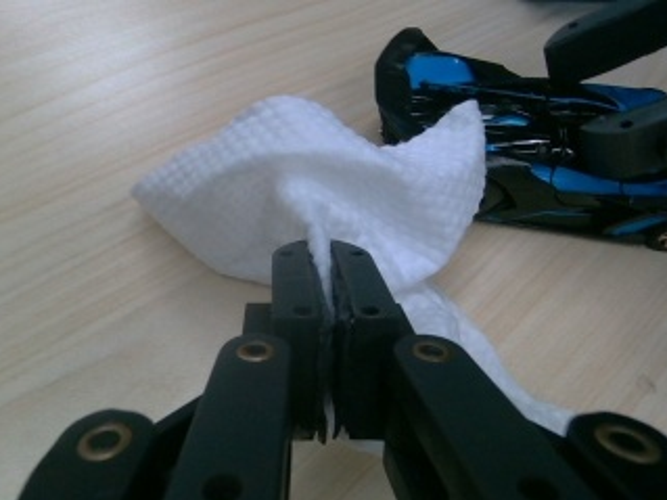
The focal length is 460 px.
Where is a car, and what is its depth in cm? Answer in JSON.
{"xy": [601, 151], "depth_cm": 13.9}
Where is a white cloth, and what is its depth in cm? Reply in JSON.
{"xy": [287, 180], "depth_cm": 10.6}
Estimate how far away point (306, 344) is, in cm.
7.2
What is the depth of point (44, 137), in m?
0.173
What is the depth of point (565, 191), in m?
0.153
